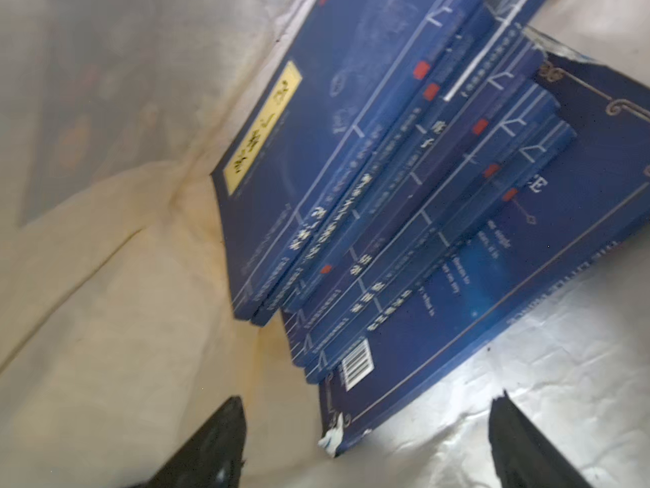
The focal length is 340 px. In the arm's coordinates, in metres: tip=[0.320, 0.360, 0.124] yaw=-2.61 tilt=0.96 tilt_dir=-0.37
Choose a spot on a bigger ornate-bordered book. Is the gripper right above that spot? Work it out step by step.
Bigger ornate-bordered book: pixel (593, 228)
Spot straight below the gripper: (490, 382)
Error right in the picture: about 0.048 m
Error up in the picture: about 0.059 m
Picture right, in the arm's axes = (cos(yaw), sin(yaw)) = (cos(-2.61), sin(-2.61)) = (-0.862, -0.507)
Picture up, in the arm's axes = (-sin(yaw), cos(yaw)) = (0.507, -0.862)
Move = error right * picture right + error up * picture up = 0.048 * (-0.862, -0.507) + 0.059 * (0.507, -0.862) = (-0.011, -0.075) m
Target = tip + move = (0.320, 0.360) + (-0.011, -0.075) = (0.309, 0.285) m
Distance to move = sqrt((-0.011)^2 + (-0.075)^2) = 0.076 m
Lined up (within 0.02 m)? 0.076 >= 0.02, so no
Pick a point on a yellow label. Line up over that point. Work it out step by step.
Yellow label: pixel (264, 128)
Spot straight below the gripper: (490, 382)
Error right in the picture: about -0.123 m
Error up in the picture: about 0.141 m
Picture right, in the arm's axes = (cos(yaw), sin(yaw)) = (cos(-2.61), sin(-2.61)) = (-0.862, -0.507)
Picture up, in the arm's axes = (-sin(yaw), cos(yaw)) = (0.507, -0.862)
Move = error right * picture right + error up * picture up = -0.123 * (-0.862, -0.507) + 0.141 * (0.507, -0.862) = (0.178, -0.059) m
Target = tip + move = (0.320, 0.360) + (0.178, -0.059) = (0.498, 0.301) m
Distance to move = sqrt(0.178^2 + (-0.059)^2) = 0.188 m
Lined up before the move (within 0.02 m)? 0.188 >= 0.02, so no
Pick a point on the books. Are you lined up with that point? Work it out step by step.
Books: pixel (394, 170)
Spot straight below the gripper: (490, 382)
Error right in the picture: about -0.026 m
Error up in the picture: about 0.092 m
Picture right, in the arm's axes = (cos(yaw), sin(yaw)) = (cos(-2.61), sin(-2.61)) = (-0.862, -0.507)
Picture up, in the arm's axes = (-sin(yaw), cos(yaw)) = (0.507, -0.862)
Move = error right * picture right + error up * picture up = -0.026 * (-0.862, -0.507) + 0.092 * (0.507, -0.862) = (0.069, -0.066) m
Target = tip + move = (0.320, 0.360) + (0.069, -0.066) = (0.389, 0.294) m
Distance to move = sqrt(0.069^2 + (-0.066)^2) = 0.095 m
Lined up (within 0.02 m)? 0.095 >= 0.02, so no
